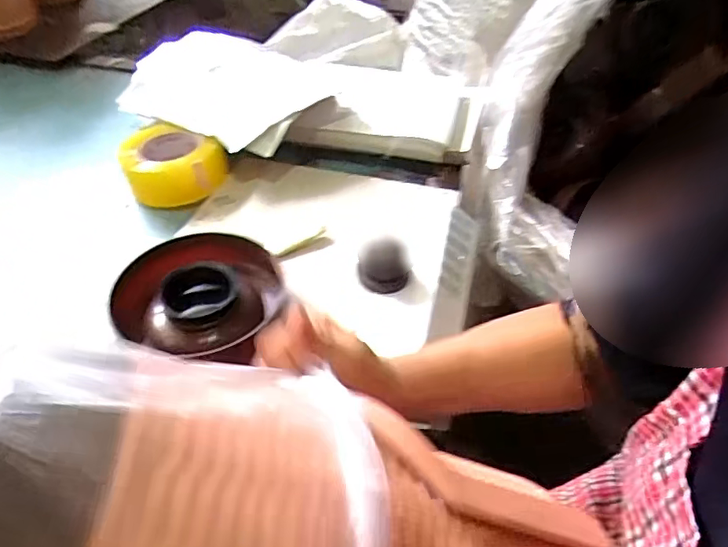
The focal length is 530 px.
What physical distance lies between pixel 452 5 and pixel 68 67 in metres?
0.698

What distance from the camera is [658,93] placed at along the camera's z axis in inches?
26.42

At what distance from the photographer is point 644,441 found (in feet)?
0.967

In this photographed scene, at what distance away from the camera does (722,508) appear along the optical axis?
0.741 feet

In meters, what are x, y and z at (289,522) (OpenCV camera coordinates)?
(-0.027, 0.090, 0.193)

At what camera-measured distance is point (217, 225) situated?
645mm

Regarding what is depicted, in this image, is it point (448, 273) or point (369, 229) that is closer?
point (448, 273)

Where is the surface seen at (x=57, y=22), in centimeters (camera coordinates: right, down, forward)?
(-54.9, -45.0, 96.0)

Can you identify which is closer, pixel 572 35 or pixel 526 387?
pixel 526 387

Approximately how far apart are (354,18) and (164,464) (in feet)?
3.151

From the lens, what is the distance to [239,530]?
0.182 m

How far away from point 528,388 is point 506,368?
0.025 meters

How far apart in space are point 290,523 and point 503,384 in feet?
0.764

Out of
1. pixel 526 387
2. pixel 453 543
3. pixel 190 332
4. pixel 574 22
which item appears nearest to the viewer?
pixel 453 543

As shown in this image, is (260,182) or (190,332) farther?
(260,182)

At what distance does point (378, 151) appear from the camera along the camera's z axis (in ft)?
2.296

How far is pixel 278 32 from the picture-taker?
104.4 centimetres

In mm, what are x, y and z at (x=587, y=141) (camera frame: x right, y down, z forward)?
(305, -180, 727)

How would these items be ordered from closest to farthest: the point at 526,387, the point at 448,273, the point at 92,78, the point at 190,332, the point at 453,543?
the point at 453,543
the point at 526,387
the point at 190,332
the point at 448,273
the point at 92,78

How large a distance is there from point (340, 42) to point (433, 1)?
206mm

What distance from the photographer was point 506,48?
0.727 meters

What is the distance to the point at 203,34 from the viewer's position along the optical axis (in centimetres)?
73.7

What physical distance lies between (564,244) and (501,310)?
0.287m
